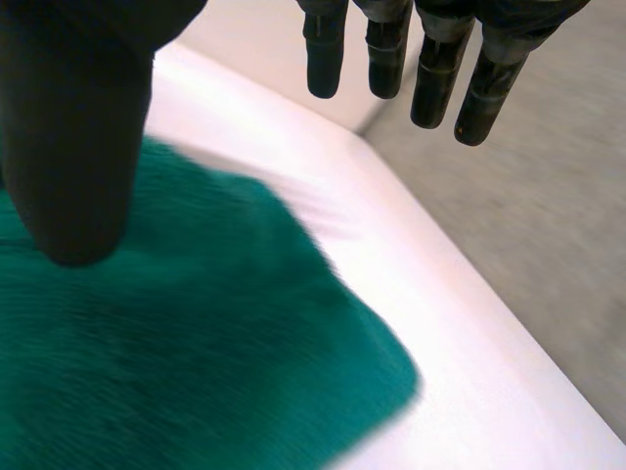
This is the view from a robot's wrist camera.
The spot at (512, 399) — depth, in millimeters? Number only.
398
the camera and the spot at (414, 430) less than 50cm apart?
Yep.
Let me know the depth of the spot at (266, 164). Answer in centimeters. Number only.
47
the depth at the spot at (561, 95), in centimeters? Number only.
60
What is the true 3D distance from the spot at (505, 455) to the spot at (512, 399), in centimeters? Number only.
10
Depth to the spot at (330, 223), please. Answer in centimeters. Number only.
45
